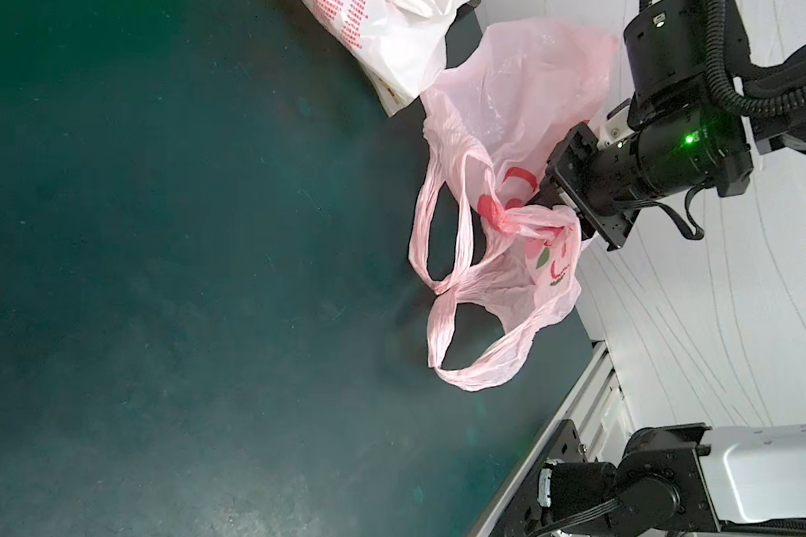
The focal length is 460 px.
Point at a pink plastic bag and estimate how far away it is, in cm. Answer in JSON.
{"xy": [503, 106], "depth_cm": 42.6}
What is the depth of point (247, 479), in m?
0.244
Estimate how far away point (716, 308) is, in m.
0.591
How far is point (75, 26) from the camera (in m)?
0.227
